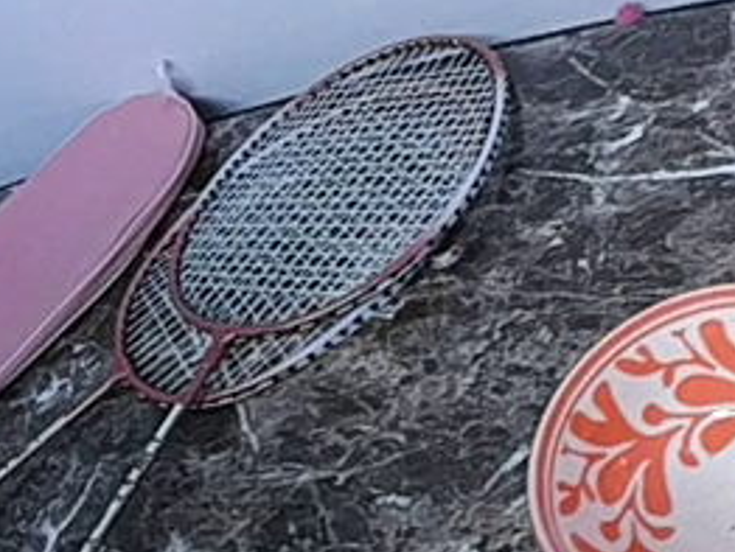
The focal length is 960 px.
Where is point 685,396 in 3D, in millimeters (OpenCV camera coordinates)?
(104, 36, 300)

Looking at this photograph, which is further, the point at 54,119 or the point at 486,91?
the point at 54,119

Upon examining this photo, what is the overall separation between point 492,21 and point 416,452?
0.316 metres

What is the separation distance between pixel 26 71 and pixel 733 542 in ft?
2.240

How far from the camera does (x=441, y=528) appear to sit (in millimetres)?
351

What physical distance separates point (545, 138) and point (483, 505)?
0.209 meters

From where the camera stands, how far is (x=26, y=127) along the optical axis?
0.835 m

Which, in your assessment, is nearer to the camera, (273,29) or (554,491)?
(554,491)

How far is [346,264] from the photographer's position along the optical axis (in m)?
0.478

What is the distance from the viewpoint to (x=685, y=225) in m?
0.394

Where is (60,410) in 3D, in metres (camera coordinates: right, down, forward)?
(-0.181, 0.078, 0.544)

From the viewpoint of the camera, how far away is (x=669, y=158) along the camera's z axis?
0.426 meters

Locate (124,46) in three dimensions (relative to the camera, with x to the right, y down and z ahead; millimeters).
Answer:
(-181, -180, 713)

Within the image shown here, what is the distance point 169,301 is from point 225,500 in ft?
0.533

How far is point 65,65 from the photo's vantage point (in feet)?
2.460

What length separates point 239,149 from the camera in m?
0.611

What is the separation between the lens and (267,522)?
1.301 feet

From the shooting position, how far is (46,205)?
2.366 feet

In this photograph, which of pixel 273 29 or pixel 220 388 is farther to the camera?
pixel 273 29

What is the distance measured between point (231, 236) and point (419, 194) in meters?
0.122

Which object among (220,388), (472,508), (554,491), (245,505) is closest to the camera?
(554,491)

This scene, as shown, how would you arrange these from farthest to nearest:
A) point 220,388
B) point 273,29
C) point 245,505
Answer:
point 273,29, point 220,388, point 245,505
